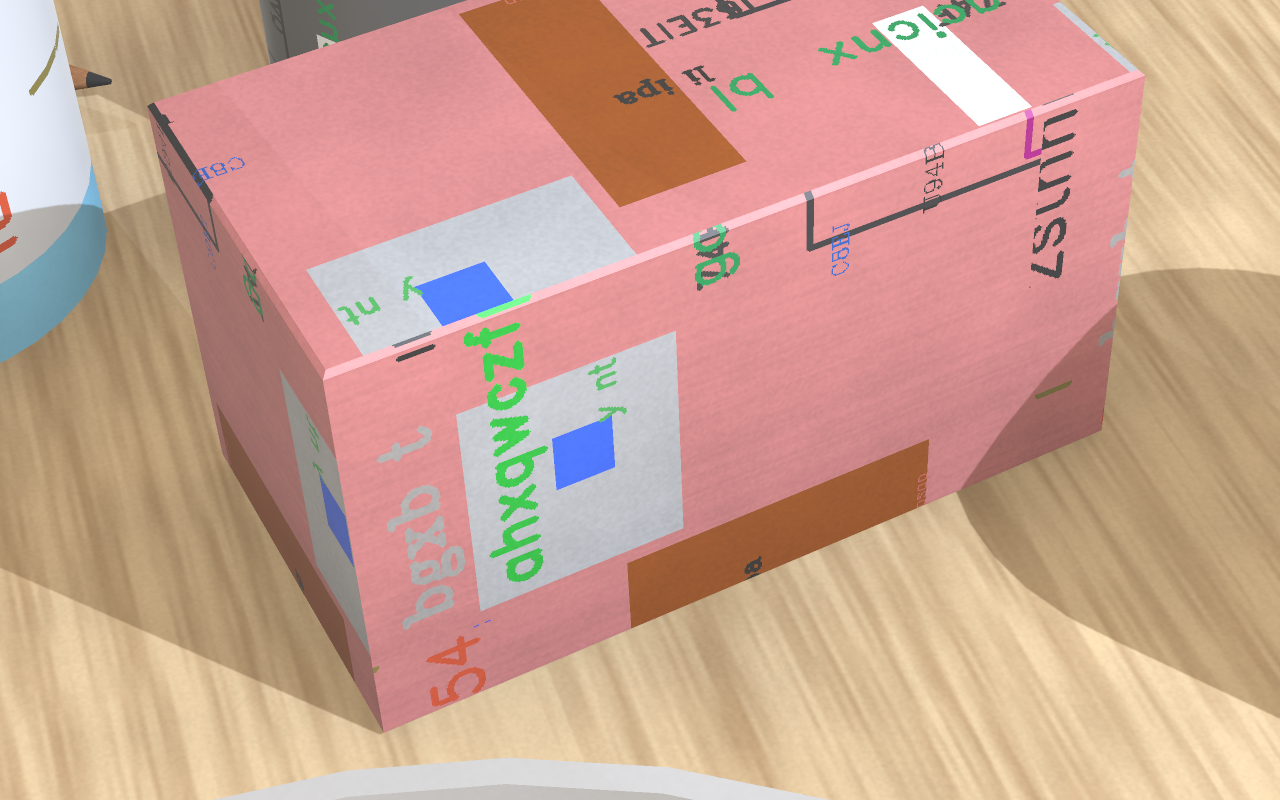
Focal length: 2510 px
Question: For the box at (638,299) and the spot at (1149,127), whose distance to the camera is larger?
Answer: The spot at (1149,127)

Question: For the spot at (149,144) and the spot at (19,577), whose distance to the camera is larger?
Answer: The spot at (149,144)

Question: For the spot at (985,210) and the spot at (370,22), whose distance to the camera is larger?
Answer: The spot at (370,22)

